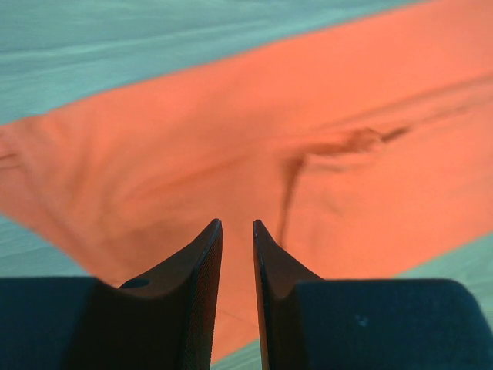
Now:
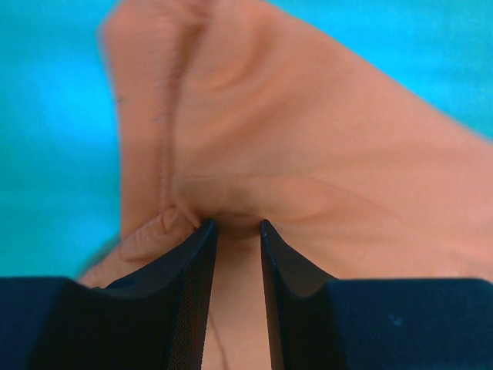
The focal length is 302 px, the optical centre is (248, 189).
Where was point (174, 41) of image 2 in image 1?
out of view
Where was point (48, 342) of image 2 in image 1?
on the gripper
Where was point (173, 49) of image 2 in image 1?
out of view
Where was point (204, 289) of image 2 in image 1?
on the gripper
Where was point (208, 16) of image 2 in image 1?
out of view
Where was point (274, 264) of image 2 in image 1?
on the gripper
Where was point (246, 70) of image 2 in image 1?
out of view
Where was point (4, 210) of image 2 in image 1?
out of view
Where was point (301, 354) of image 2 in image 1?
on the gripper
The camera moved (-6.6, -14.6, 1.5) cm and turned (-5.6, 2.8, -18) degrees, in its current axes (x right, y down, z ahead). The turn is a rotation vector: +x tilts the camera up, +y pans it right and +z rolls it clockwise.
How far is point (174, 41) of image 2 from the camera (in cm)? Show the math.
Match in image 1: out of view, so can't triangulate
Depth: about 12.7 cm
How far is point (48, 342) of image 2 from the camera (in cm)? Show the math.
Match in image 1: it moves with the camera, so can't triangulate
Depth: about 3.1 cm
